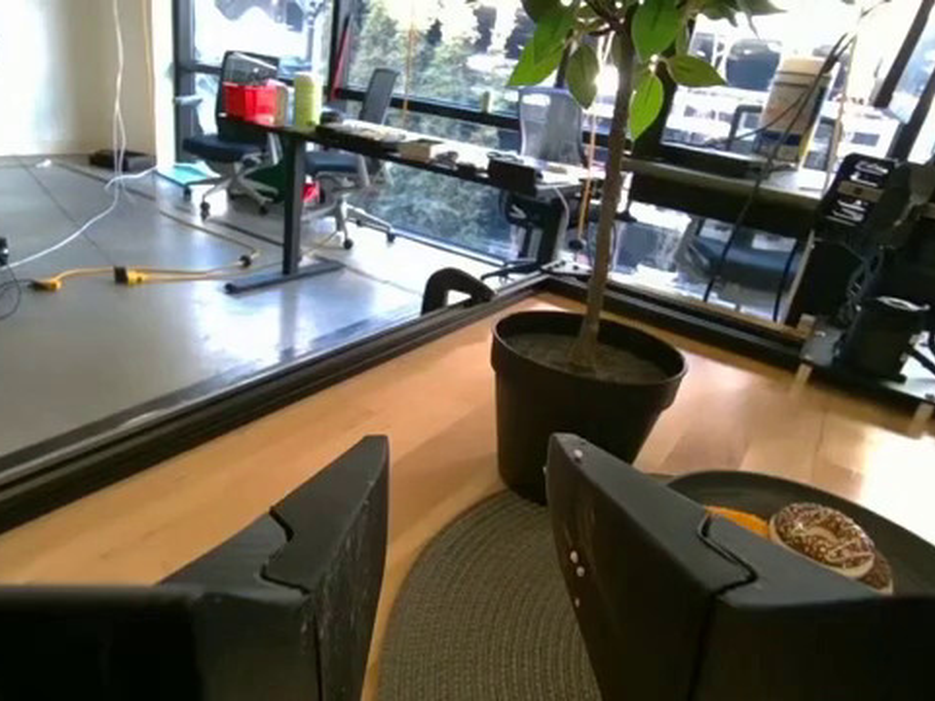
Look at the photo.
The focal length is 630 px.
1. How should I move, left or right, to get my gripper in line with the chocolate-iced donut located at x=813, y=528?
right
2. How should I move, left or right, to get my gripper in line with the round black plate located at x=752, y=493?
right
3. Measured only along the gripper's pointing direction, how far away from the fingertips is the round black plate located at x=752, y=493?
approximately 25.6 cm
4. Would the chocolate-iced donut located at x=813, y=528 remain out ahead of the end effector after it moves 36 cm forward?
no
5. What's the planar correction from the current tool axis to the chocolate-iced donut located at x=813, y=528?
20.5 cm to the right, 14.8 cm down
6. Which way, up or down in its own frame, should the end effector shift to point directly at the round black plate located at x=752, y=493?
down
